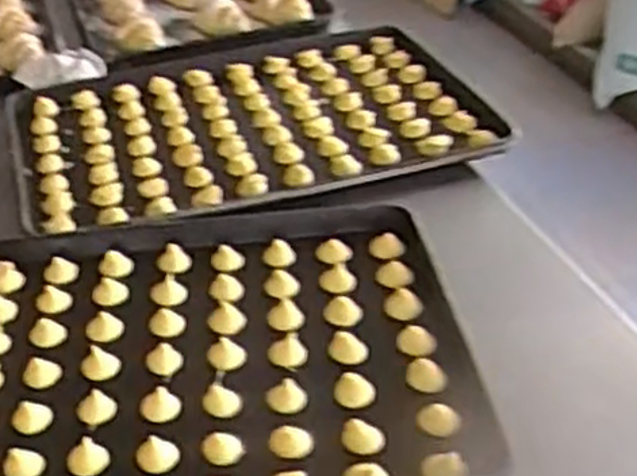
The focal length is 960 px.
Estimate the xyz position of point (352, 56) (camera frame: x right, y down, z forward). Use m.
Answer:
(0.049, -0.273, 1.459)

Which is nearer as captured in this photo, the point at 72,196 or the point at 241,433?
the point at 241,433

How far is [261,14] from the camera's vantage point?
164.7cm

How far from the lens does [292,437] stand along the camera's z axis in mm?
813

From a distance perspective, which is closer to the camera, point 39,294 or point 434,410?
point 434,410

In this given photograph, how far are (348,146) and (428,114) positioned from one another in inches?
4.94

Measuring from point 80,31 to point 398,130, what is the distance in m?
0.668

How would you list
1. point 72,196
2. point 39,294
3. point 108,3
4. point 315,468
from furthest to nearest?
1. point 108,3
2. point 72,196
3. point 39,294
4. point 315,468

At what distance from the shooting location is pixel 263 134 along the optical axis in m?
1.277

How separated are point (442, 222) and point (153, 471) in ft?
1.747

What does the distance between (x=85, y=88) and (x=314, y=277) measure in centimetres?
53.9

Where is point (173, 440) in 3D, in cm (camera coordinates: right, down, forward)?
(-12.3, 17.3, 80.5)

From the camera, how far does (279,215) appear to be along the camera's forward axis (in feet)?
3.489

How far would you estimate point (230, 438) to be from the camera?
0.810 m

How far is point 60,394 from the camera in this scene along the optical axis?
33.67 inches

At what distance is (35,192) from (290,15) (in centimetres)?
62.5

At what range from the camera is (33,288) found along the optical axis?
0.994 metres

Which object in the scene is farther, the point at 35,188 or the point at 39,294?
the point at 35,188

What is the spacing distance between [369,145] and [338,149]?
40 mm

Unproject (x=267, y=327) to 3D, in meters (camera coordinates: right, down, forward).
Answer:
(-0.050, 0.088, 0.933)

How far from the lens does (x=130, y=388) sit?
2.836 ft

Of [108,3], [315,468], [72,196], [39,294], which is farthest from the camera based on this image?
[108,3]

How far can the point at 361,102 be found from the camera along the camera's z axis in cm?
134.5
